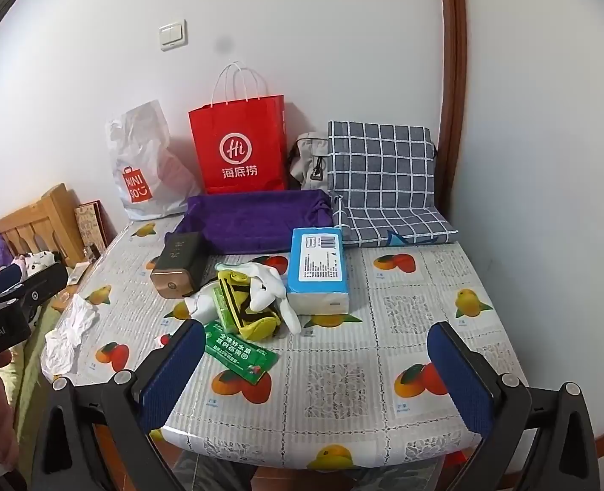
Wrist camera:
Query: How far is the point at (385,351) from where the picture was taken in inches? Answer in a sentence.
Result: The camera is separated from the point at (385,351) by 13.3 inches.
Query: Please tell me the depth of the point at (223,169) as seen from the camera. Use inches. Answer in a sentence.
Result: The depth at the point at (223,169) is 26.0 inches.
Query: distance camera the point at (376,245)
Use inches. Answer in a sentence.
Result: From the viewpoint of this photo, the point at (376,245) is 20.3 inches away.
